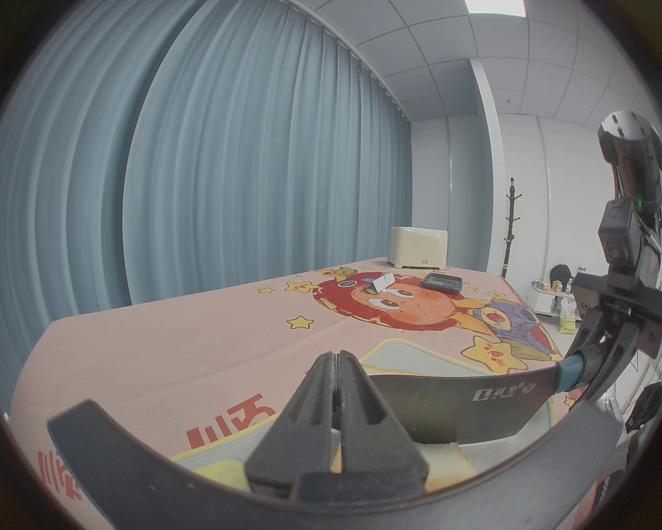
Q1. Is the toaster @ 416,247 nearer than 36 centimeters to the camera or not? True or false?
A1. false

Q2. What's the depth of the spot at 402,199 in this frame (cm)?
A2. 235.7 centimeters

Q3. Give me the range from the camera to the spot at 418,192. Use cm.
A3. 259.2 centimeters

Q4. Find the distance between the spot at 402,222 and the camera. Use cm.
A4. 241.6 centimeters

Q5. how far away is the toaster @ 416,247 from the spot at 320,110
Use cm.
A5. 123.6 centimeters

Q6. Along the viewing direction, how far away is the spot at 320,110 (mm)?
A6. 1089 millimeters

